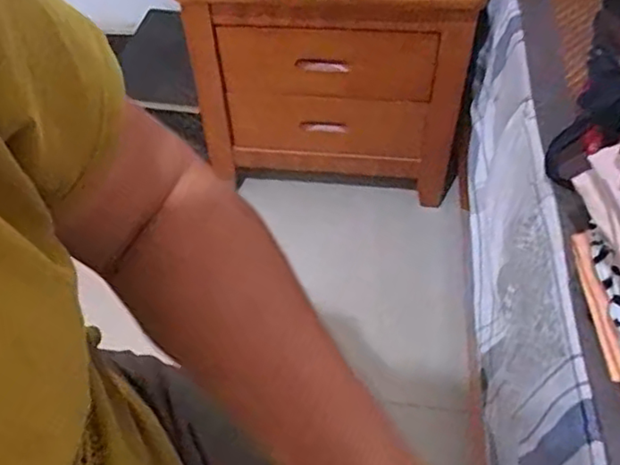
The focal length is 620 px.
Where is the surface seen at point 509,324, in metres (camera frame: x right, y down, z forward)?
(0.229, 0.103, 0.739)

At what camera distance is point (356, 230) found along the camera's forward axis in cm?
129.8

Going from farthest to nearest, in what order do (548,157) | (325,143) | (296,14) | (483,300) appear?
(325,143), (296,14), (483,300), (548,157)

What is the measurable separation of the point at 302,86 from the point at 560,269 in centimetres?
62.4

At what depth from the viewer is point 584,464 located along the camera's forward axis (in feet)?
1.749

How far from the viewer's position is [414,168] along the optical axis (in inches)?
47.53

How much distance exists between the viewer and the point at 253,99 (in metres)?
1.143

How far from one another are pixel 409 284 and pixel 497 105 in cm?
40.3

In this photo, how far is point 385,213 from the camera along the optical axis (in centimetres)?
129.0

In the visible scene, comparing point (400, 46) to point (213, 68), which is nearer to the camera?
point (400, 46)

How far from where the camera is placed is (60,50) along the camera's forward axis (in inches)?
9.63

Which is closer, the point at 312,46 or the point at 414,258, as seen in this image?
the point at 312,46

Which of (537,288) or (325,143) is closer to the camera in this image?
(537,288)

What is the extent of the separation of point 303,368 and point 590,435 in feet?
1.154

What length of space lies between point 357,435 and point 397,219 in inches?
40.11

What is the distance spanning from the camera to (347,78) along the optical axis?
1.087m

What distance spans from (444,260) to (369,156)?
0.797 ft

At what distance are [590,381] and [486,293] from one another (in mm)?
277

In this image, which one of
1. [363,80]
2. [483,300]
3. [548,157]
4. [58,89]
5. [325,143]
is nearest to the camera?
[58,89]

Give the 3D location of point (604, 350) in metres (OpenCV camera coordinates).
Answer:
(0.250, 0.098, 0.553)

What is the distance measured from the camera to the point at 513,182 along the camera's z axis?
0.788 metres

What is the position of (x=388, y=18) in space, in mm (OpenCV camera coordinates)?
(123, -341, 962)

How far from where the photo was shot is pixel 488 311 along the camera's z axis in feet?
2.667
